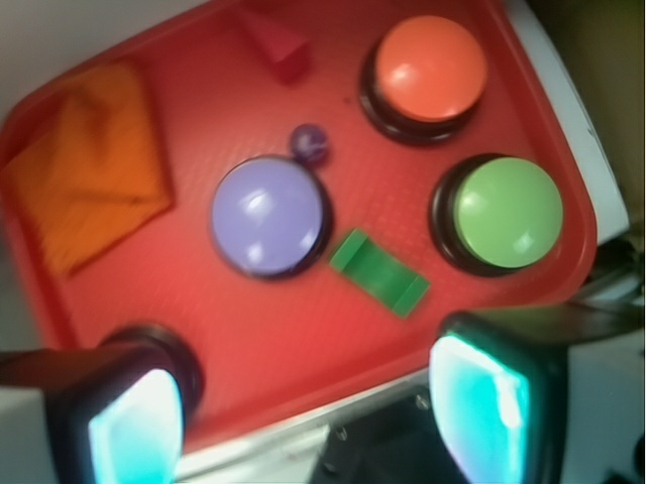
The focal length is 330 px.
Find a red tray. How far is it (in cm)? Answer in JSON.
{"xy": [286, 347], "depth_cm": 24.2}
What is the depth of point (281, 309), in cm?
24.3
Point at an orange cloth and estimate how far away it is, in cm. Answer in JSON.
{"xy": [86, 182], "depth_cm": 23.5}
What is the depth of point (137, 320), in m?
0.246
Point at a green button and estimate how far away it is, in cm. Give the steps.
Position in the image: (508, 216)
Endpoints: (508, 157), (508, 267)
Size in the image = 267 − 157 = 110 px
Physical size ≈ 7.0 cm
Depth = focal length × physical size / size in the image = 330 × 7.0 / 110 = 21.0 cm
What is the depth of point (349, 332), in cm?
24.1
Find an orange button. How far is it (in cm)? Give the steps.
Position in the image: (431, 65)
Endpoints: (375, 69), (486, 69)
Size in the image = 486 − 375 = 111 px
Physical size ≈ 7.1 cm
Depth = focal length × physical size / size in the image = 330 × 7.1 / 111 = 21.1 cm
